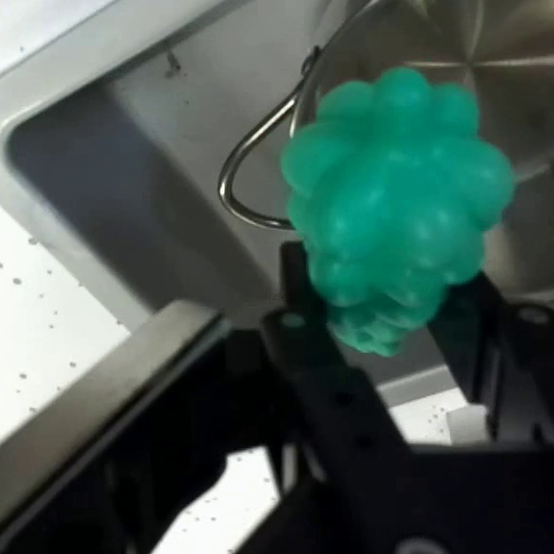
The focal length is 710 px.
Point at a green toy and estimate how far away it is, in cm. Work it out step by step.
Position in the image: (400, 182)
Endpoints: (352, 82), (442, 299)
Size in the image = √((442 - 352)² + (299 - 82)²) = 235 px
Real size ≈ 4.7 cm
Depth = focal length · real size / size in the image = 710 · 4.7 / 235 = 14.2 cm
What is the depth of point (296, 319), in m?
0.125
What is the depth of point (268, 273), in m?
0.321
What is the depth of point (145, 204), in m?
0.273
